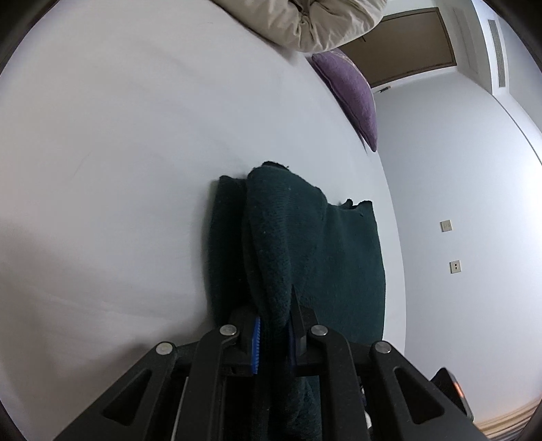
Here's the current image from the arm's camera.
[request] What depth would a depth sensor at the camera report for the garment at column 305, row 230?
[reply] 13.9 centimeters.
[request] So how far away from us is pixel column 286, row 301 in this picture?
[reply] 9.3 centimeters.
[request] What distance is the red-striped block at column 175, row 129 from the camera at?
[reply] I don't see any red-striped block in this image.
